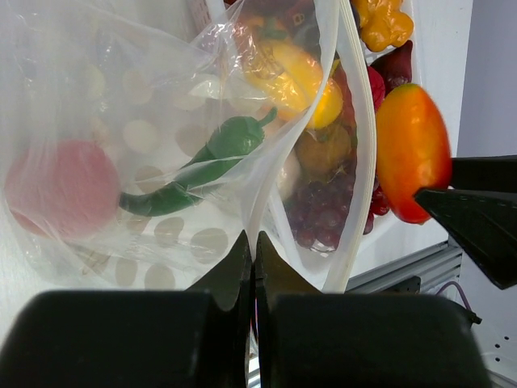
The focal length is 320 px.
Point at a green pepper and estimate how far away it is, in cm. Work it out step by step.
Position in the image: (167, 201)
Opposite edges: (135, 213), (274, 118)
Size in the image = sqrt((274 - 135)**2 + (213 - 118)**2) = 168 px
Real size ~ 15.6 cm
Distance = focal length * real size / size in the image = 320 * 15.6 / 168 = 29.7 cm
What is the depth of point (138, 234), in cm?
30.6
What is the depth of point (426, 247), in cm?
67.9
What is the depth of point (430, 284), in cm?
71.6
